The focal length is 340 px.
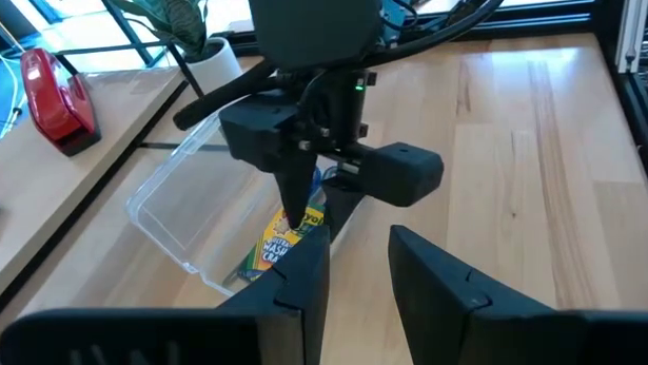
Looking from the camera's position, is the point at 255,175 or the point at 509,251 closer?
the point at 509,251

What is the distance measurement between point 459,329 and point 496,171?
38.9 cm

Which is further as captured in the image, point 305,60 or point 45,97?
point 45,97

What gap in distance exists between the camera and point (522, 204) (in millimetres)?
364

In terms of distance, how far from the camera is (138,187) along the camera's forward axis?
53.5cm

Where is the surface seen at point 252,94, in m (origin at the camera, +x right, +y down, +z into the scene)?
(-0.052, -0.064, 0.248)

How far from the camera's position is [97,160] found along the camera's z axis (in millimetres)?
338

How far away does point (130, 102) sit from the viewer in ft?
1.306

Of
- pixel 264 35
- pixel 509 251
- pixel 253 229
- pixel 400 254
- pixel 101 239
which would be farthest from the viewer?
pixel 101 239

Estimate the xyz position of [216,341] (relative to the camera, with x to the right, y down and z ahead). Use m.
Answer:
(-0.011, 0.017, 0.036)

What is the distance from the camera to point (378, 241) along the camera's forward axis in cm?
37.5

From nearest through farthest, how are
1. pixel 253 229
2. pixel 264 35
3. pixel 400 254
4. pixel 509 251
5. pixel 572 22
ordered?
pixel 400 254 < pixel 264 35 < pixel 509 251 < pixel 253 229 < pixel 572 22

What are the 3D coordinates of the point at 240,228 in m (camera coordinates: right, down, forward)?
(-0.104, 0.058, 0.427)

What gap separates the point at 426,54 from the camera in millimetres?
594

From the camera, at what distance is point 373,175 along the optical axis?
0.752 feet

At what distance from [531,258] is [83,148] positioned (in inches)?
18.28

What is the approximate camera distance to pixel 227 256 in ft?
1.328

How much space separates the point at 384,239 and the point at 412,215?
0.044m

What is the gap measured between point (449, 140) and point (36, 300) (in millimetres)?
571

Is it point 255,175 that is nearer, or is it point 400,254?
point 400,254

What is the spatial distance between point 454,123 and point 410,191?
292 mm

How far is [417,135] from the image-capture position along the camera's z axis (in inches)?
18.41

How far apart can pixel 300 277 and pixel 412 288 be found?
0.094 feet
